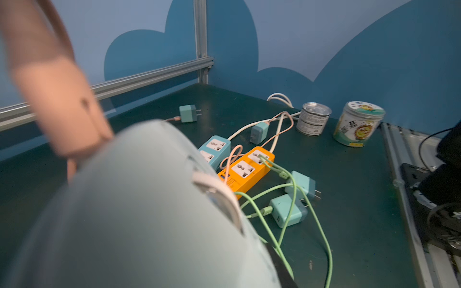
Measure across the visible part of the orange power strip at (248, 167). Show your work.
Physical span ~ 5.3 cm
Opposite edges: (239, 158), (259, 179)
Span in pixels = sqrt((259 - 239)**2 + (179 - 158)**2) = 29 px
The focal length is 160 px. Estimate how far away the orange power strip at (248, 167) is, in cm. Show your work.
Distance = focal length * physical span / span in pixels = 160 * 5.3 / 29 = 29.2 cm
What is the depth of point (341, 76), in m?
0.504
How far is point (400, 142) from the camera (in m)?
0.441
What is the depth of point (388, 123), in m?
0.507
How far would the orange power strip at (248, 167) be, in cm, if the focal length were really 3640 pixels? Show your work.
Distance = focal length * physical span / span in pixels = 3640 * 5.3 / 29 = 665.2 cm
